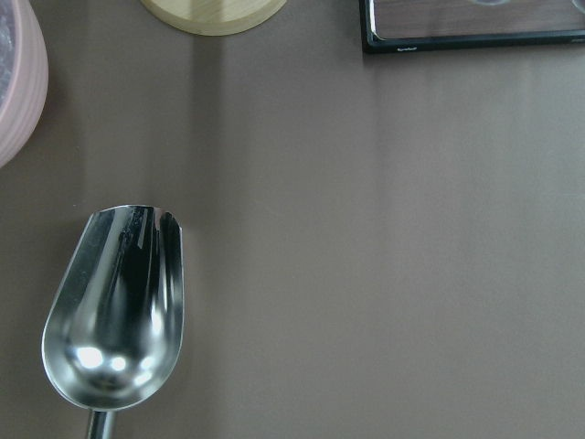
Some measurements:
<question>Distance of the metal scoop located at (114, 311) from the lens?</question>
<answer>about 31.2 centimetres</answer>
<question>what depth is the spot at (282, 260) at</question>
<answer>about 34.1 centimetres</answer>
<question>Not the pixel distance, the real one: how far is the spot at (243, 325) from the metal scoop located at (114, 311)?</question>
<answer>about 9.7 centimetres</answer>
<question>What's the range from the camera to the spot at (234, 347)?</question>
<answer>about 33.8 centimetres</answer>
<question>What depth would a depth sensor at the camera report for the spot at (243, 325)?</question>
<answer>about 33.9 centimetres</answer>
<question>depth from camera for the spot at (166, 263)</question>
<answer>about 32.3 centimetres</answer>
